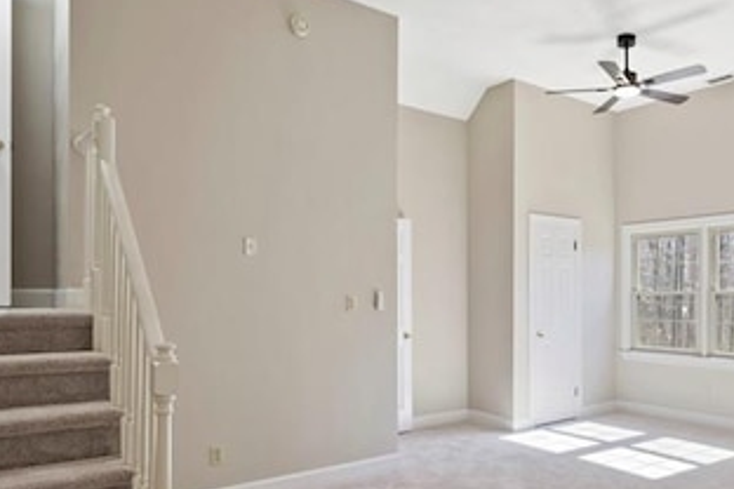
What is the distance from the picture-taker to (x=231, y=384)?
422cm

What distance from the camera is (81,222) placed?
13.0 feet

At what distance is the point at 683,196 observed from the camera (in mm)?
6166

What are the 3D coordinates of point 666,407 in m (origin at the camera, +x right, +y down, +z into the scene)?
(3.10, 1.68, 6.16)

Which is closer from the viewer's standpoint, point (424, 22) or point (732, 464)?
point (732, 464)

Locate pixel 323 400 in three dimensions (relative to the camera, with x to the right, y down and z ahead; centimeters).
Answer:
(-27, 108, 453)

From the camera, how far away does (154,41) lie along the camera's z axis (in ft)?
13.9

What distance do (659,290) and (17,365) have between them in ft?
18.7

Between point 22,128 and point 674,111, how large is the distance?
214 inches

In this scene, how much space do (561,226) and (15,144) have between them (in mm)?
4489

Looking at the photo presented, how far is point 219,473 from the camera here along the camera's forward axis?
4.11m

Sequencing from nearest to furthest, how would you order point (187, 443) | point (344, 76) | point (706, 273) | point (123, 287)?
point (123, 287) < point (187, 443) < point (344, 76) < point (706, 273)

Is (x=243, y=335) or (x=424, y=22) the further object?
(x=424, y=22)

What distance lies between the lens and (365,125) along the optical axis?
192 inches

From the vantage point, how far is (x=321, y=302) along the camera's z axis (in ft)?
15.1

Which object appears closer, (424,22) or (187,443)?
(187,443)

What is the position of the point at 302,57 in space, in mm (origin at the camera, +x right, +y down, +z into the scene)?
(-367, -1208, 4691)

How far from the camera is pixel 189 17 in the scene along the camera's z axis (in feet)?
14.3

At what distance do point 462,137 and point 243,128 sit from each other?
294 centimetres

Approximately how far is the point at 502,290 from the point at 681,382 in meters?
2.09

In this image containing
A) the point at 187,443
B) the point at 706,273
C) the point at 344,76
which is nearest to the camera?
the point at 187,443

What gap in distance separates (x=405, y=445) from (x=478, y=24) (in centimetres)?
342

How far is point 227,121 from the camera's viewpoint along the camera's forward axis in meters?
4.39
